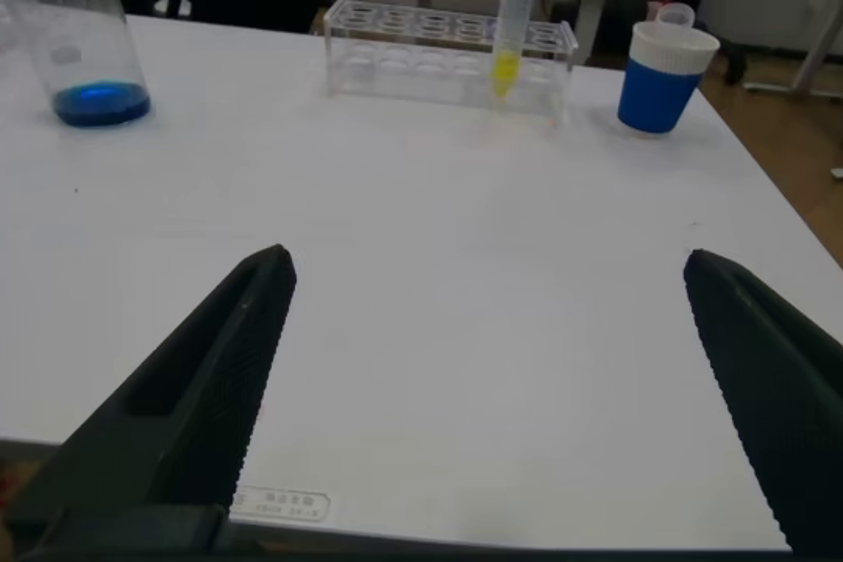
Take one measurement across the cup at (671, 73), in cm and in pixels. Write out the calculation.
Physical size ≈ 6.9 cm
Opposite edges: (629, 50), (695, 86)
Size in pixels = √((695 - 629)² + (86 - 50)²) = 75 px
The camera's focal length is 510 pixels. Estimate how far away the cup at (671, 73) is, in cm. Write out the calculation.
Distance from the camera = focal length × physical size / size in pixels = 510 × 6.9 / 75 = 46.9 cm
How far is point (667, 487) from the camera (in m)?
0.238
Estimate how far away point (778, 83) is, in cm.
286.7
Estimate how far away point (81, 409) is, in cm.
23.9
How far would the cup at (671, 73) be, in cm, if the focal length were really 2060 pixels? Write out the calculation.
Distance from the camera = focal length × physical size / size in pixels = 2060 × 6.9 / 75 = 189.5 cm
